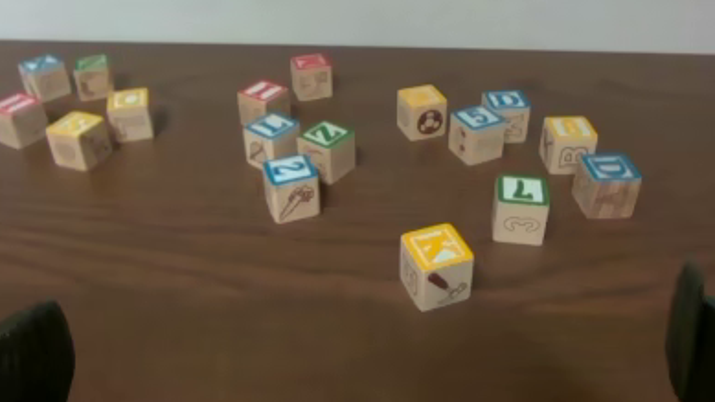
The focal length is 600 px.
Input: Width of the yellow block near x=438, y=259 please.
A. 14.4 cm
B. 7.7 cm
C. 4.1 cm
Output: C
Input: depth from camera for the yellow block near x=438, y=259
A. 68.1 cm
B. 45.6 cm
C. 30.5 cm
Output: C
